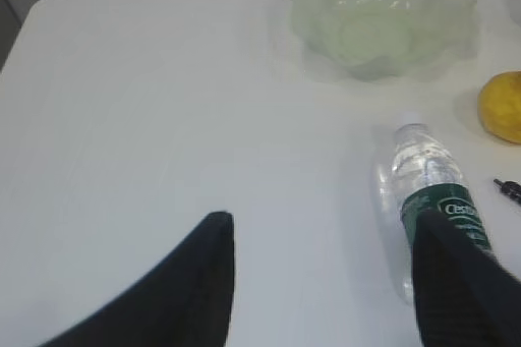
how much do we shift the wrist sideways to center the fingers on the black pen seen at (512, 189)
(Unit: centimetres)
17.5cm right

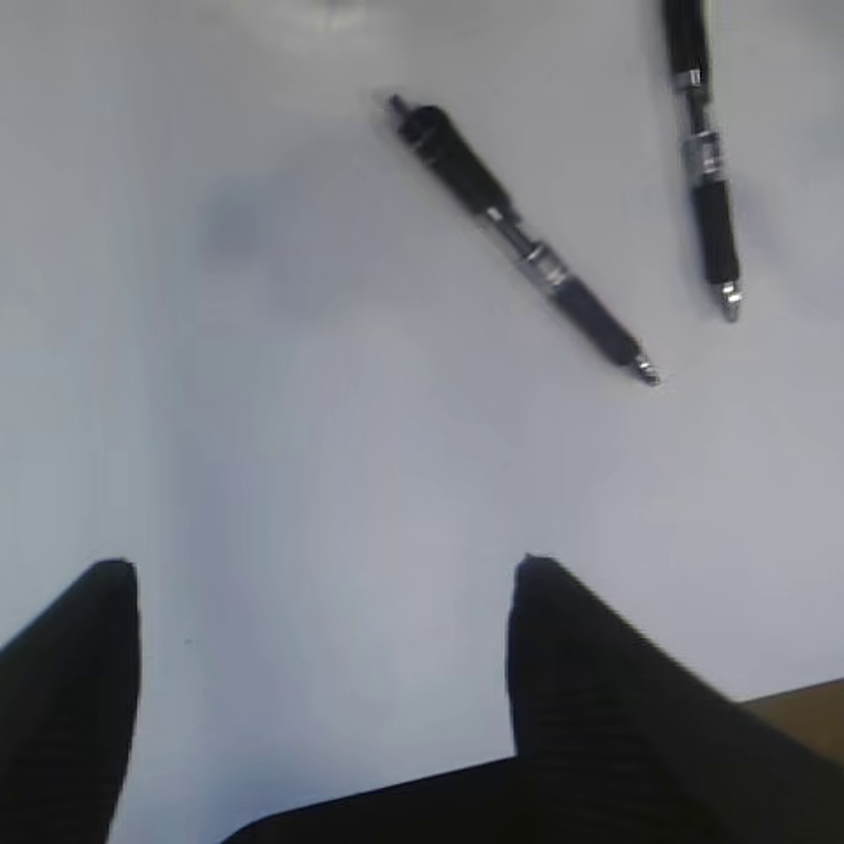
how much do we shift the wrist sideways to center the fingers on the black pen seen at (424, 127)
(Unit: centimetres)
3.6cm right

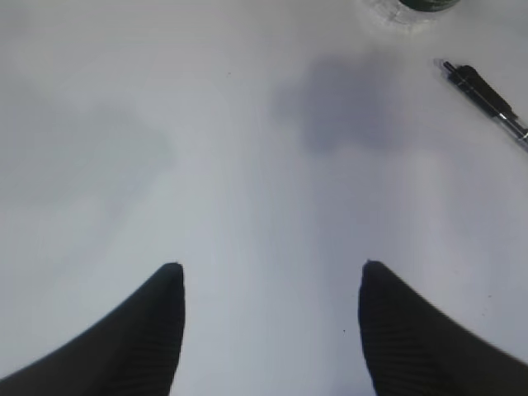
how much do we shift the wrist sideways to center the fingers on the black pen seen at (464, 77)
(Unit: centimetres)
13.5cm right

